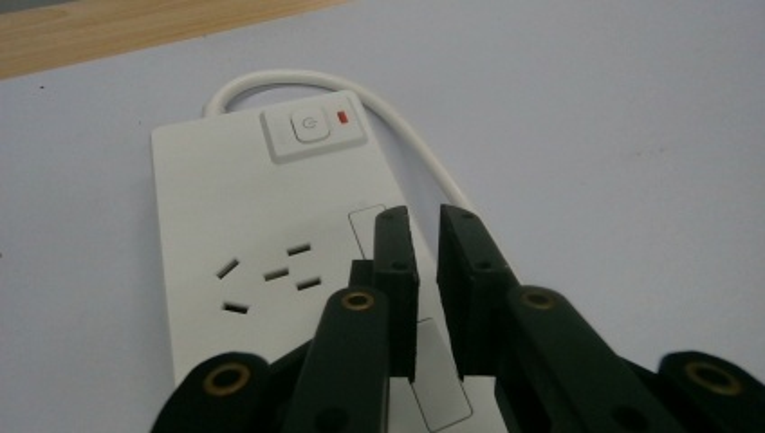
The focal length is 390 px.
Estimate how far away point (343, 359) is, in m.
0.058
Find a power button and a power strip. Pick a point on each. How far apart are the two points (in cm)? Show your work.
Power button: at (309, 119), depth ≈ 15.9 cm
Power strip: at (276, 184), depth ≈ 14.5 cm
Difference in the image plane ≈ 2.9 cm
Depth difference = 15.9 - 14.5 = 1.4 cm
Total distance = sqrt(difference in the image plane^2 + depth difference^2) = sqrt(2.9^2 + 1.4^2) = 3.2 cm
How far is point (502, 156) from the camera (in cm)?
19.3
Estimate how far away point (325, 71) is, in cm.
21.5
